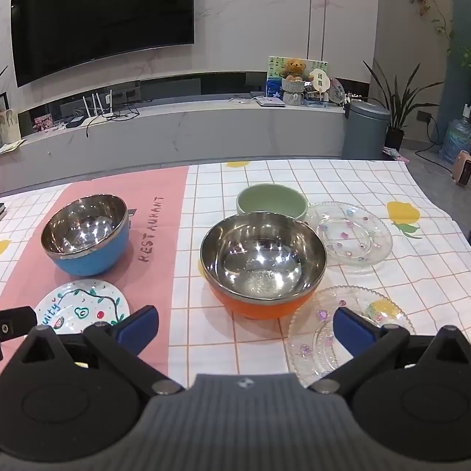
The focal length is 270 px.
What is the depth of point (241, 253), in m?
0.308
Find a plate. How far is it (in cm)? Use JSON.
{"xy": [80, 303], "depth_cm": 29.1}
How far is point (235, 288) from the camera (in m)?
0.280
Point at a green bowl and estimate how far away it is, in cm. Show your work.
Position in the image: (266, 196)
Opposite edges: (237, 196), (308, 204)
Size in the image = sqrt((308 - 237)**2 + (204 - 196)**2) = 71 px
Physical size ~ 10.1 cm
Distance from the camera = focal length * physical size / size in the image = 270 * 10.1 / 71 = 38.4 cm
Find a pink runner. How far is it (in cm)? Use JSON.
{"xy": [143, 274], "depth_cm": 34.1}
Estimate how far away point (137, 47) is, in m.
1.157
